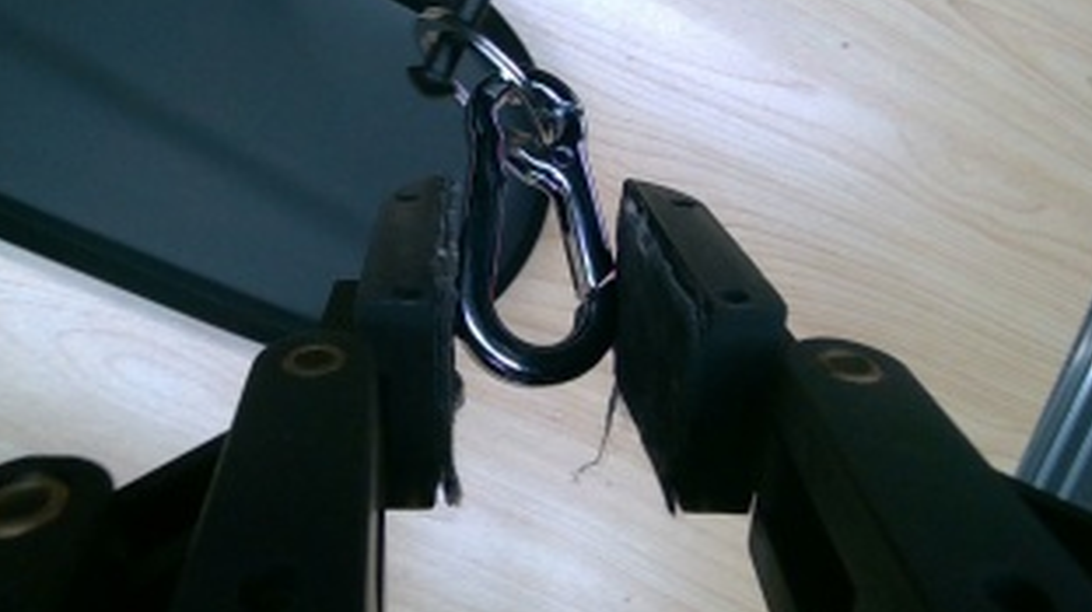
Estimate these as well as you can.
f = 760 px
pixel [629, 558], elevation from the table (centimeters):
0.0
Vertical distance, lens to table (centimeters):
31.1
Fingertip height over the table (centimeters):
20.0
